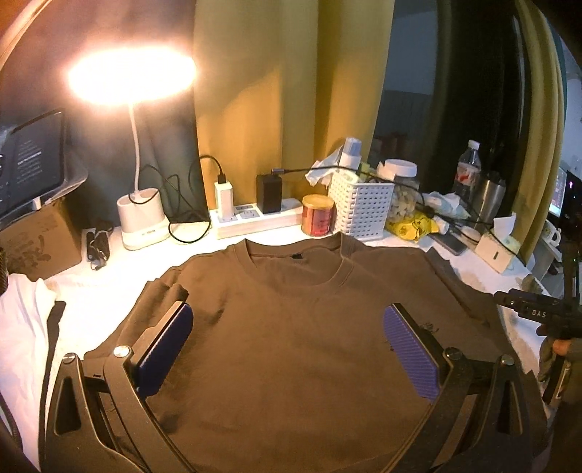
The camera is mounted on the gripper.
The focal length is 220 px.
1. Is the flat brown shirt @ <291, 345> farther from the camera than pixel <362, 308>?
No.
2. How far away does pixel <317, 71> sit from the point where this was shot?
Approx. 333 millimetres.
3. Would you say pixel <391, 275> is behind pixel <255, 241>, depth-wise, from the camera's view?
No.
4. What's the camera depth reading for pixel <314, 127>?
Approx. 409 millimetres.
